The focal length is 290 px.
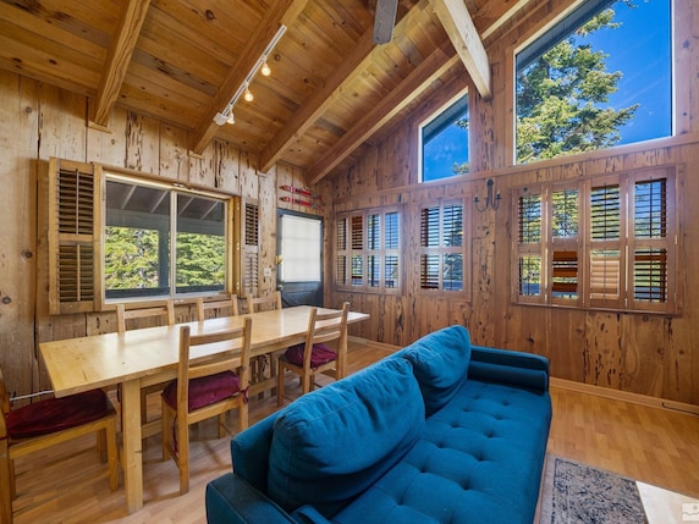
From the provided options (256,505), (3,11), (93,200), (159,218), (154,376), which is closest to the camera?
(256,505)

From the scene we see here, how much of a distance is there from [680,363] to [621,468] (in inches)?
56.1

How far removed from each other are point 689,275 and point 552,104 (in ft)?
7.23

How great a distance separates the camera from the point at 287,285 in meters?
4.58

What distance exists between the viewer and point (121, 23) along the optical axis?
223 cm

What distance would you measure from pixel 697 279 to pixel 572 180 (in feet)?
4.36

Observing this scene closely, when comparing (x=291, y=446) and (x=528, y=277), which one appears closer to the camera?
(x=291, y=446)

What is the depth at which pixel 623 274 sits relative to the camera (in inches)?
102

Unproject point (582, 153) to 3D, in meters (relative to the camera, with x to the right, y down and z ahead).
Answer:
(2.39, -1.12, 2.80)

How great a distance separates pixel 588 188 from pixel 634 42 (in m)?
1.53

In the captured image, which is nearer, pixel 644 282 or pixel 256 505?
pixel 256 505

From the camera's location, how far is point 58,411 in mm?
1685

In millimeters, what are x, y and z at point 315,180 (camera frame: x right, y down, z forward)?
(-525, -1340, 4722)

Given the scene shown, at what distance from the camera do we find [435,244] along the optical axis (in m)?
3.88

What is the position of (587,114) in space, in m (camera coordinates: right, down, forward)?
(2.55, -1.58, 2.92)

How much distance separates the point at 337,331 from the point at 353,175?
3087 mm

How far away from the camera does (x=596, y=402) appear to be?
8.41 feet

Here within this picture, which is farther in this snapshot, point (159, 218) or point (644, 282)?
point (159, 218)

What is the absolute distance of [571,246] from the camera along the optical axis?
2839 millimetres

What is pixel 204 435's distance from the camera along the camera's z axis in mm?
2248

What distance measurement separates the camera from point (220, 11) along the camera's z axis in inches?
96.7

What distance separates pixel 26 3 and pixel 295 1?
1.85 metres

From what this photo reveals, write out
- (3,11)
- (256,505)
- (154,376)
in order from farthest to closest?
(3,11), (154,376), (256,505)
